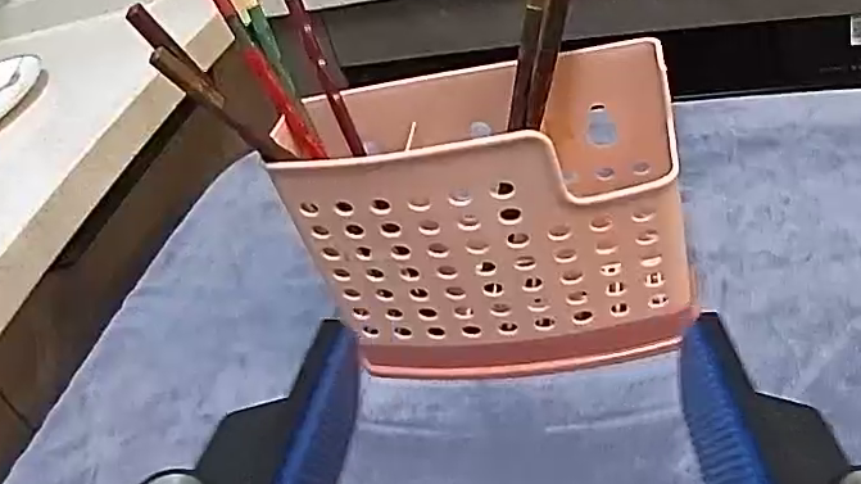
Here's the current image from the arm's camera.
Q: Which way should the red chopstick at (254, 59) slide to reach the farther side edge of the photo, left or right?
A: right
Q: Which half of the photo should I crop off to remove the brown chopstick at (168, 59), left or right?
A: left
